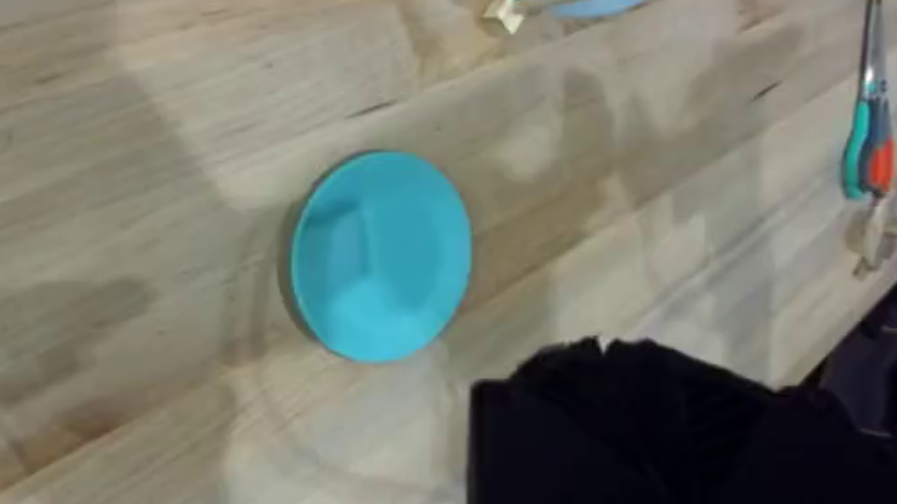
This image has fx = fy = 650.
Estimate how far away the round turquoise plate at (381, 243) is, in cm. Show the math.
Actual size: about 11.4 cm
Opposite edges: (381, 153), (381, 361)
Size in pixels = 361 - 153 = 208 px
Depth = focal length * actual size / size in pixels = 650 * 11.4 / 208 = 35.6 cm
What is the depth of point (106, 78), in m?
0.265
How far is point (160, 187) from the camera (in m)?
0.286
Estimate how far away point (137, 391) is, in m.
0.297
